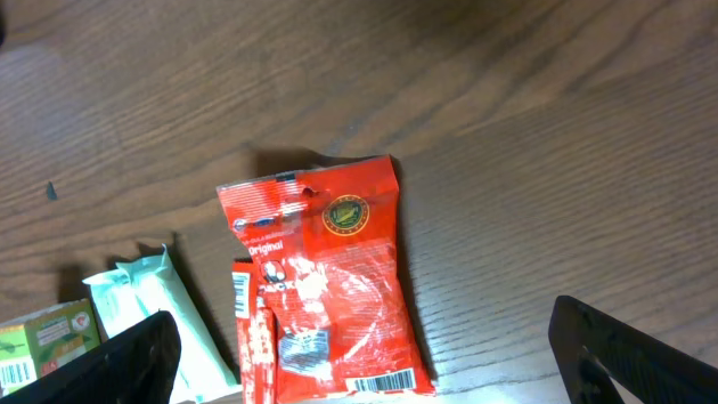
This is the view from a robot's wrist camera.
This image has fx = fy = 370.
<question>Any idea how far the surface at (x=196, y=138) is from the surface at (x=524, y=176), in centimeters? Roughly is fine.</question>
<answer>I'd say 23 centimeters.</answer>
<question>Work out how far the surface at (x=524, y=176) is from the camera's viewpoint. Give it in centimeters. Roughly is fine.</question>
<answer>It's about 23 centimeters away.</answer>
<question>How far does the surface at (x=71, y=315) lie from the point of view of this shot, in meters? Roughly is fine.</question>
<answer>Roughly 0.30 meters.</answer>
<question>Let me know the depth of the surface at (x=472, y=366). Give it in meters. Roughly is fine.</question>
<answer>It's 0.25 meters away.</answer>
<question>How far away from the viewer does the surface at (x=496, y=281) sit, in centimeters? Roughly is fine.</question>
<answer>I'd say 24 centimeters.</answer>
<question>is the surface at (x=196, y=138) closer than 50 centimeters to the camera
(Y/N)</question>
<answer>Y</answer>
